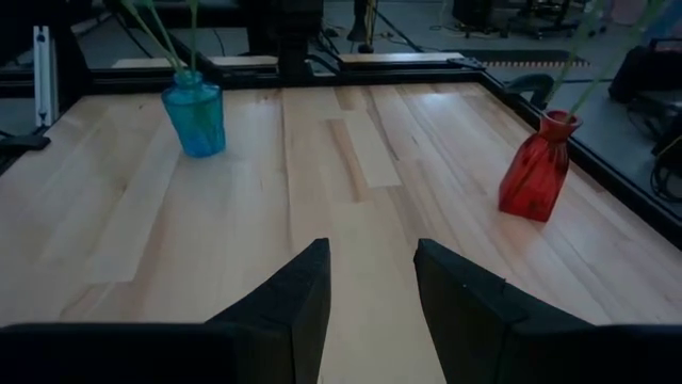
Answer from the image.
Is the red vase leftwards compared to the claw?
No.
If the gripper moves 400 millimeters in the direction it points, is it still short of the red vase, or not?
No.
